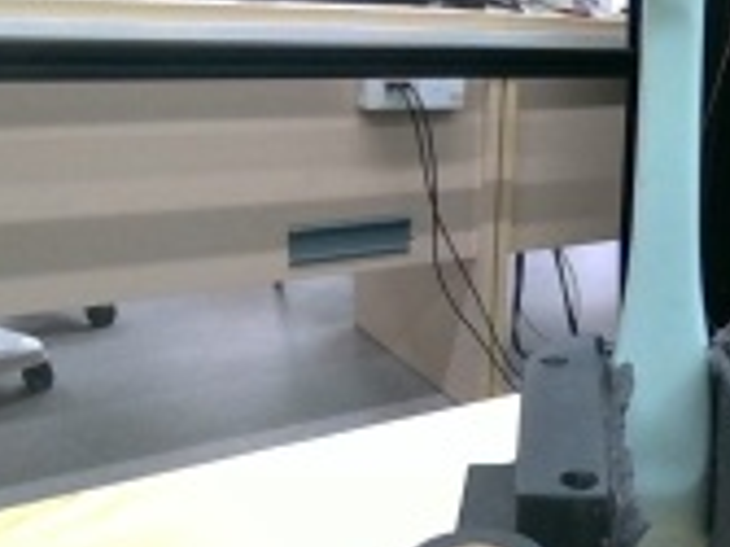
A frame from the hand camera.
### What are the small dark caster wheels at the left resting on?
The grey floor.

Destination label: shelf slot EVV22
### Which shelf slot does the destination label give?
The label gives shelf slot EVV22.

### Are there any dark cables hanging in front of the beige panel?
Yes, there are.

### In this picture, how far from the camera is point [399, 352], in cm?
I'd estimate 216.3 centimeters.

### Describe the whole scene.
The view looks past a bright white surface towards a beige panelled desk or partition standing over a grey floor, with dark cables running down from a small white box. Caster wheels show at the left. Dark grey gripper-like parts and a tall pale blue-green object stand in the foreground at the right.

